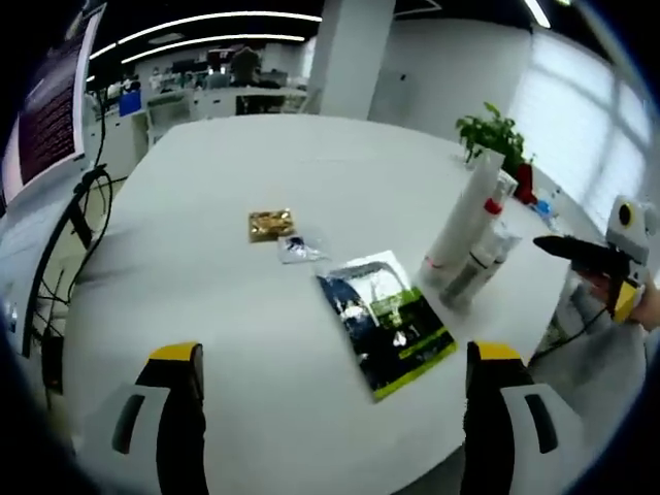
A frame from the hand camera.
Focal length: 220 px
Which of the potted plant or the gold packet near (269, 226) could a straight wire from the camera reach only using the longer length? The potted plant
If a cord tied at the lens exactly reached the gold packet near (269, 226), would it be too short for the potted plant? Yes
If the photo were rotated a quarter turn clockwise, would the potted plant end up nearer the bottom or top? Bottom
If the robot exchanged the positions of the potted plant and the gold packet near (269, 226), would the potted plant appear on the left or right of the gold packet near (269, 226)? Left
